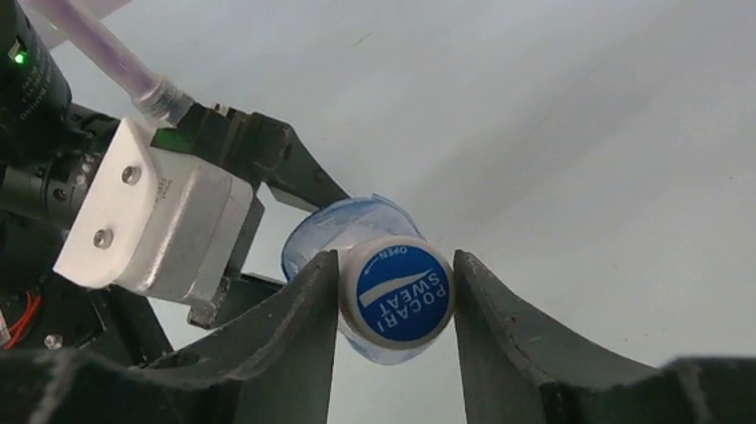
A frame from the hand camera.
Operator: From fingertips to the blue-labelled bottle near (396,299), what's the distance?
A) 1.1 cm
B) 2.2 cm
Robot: B)
